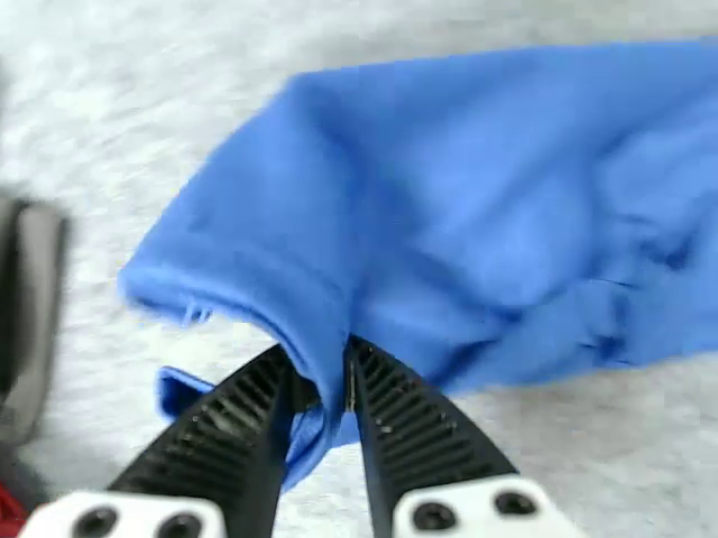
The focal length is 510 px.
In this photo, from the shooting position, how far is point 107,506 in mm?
72

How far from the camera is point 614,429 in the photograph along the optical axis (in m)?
0.241

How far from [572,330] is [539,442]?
3.12 inches

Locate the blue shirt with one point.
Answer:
(481, 202)

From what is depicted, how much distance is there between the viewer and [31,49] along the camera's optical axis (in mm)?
197

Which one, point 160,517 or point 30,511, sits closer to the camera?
point 160,517

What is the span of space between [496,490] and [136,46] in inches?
7.76

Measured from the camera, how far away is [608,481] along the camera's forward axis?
0.249 meters

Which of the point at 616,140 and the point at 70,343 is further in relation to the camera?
the point at 70,343

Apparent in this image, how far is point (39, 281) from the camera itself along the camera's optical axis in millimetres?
222

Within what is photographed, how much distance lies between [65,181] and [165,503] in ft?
0.587

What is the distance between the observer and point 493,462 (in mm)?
83

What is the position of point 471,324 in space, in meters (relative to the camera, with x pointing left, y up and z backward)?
(-0.048, -0.023, -0.193)

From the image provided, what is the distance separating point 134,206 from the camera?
21.4cm

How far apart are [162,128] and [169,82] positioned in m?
0.018

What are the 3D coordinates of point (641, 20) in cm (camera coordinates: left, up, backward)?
(-11.0, 9.0, -19.0)

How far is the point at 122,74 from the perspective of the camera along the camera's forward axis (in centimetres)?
19.9

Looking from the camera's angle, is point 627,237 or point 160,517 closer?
point 160,517
